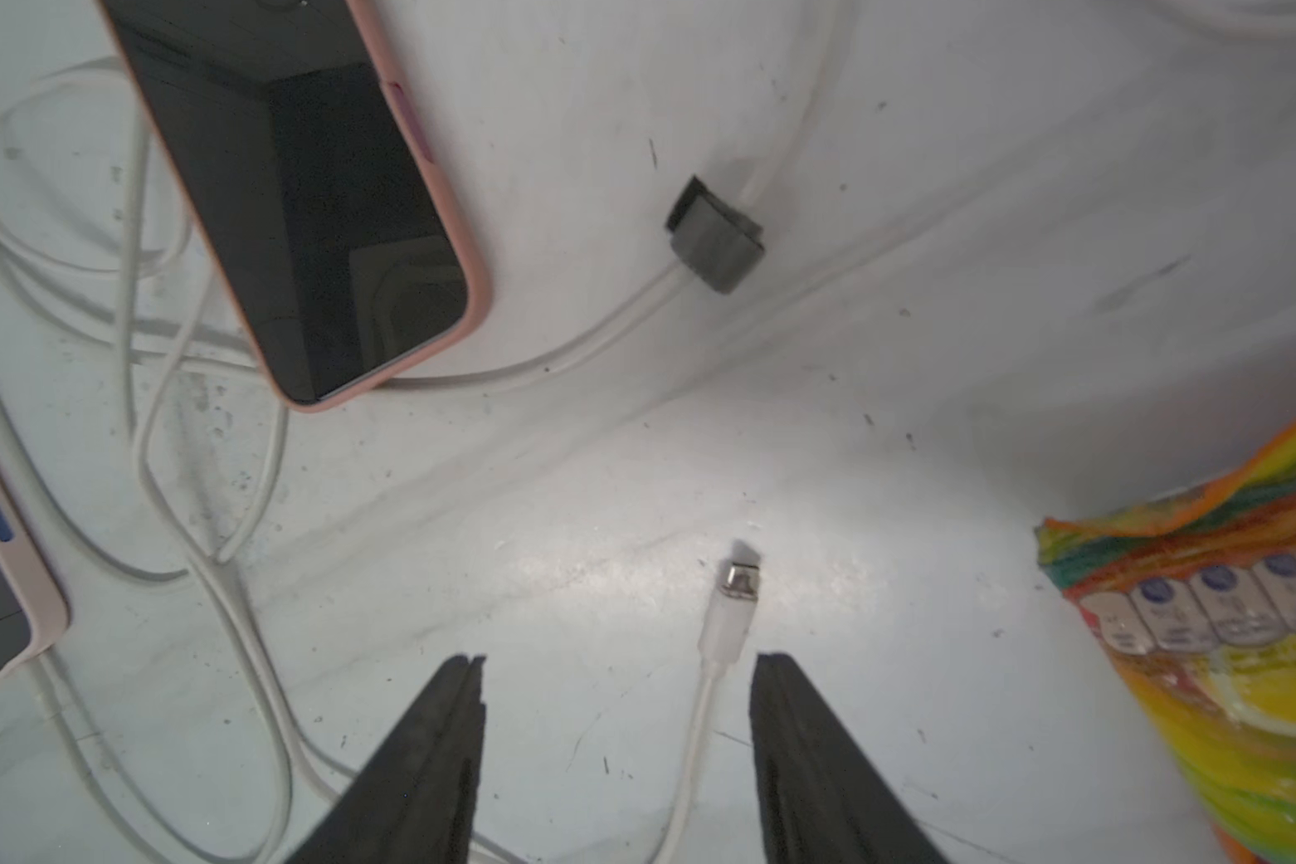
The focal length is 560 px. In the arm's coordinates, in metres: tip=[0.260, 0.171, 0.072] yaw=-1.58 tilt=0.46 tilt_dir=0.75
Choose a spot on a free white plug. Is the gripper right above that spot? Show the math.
Free white plug: at (733, 610)
Where the gripper would land: (692, 542)
Offset right in the image ≈ 0.012 m
Offset up in the image ≈ -0.016 m
Image right, in the arm's axes = (cos(yaw), sin(yaw)) = (cos(-1.58), sin(-1.58)) = (-0.009, -1.000)
Image up, in the arm's axes = (-sin(yaw), cos(yaw)) = (1.000, -0.009)
Move = offset right · image right + offset up · image up = 0.012 · (-0.009, -1.000) + (-0.016) · (1.000, -0.009) = (-0.016, -0.012) m
Target = tip + move = (0.260, 0.171) + (-0.016, -0.012) = (0.244, 0.159) m
Distance to move = √((-0.016)² + (-0.012)²) = 0.02000 m
Lined up (within 0.02 m)? 0.02000 ≥ 0.02, so no
